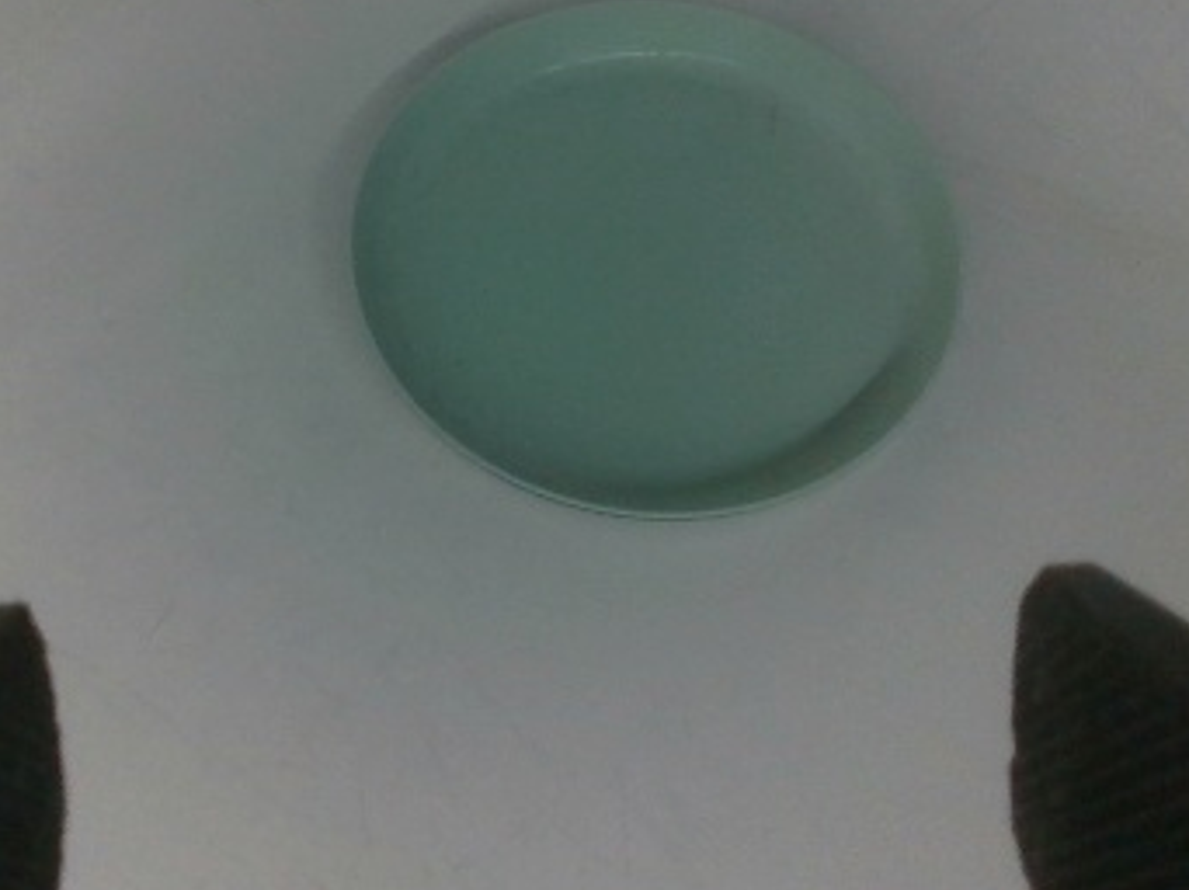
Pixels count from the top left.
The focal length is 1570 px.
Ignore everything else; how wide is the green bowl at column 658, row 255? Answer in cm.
19 centimetres

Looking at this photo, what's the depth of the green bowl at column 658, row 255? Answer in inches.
20 inches

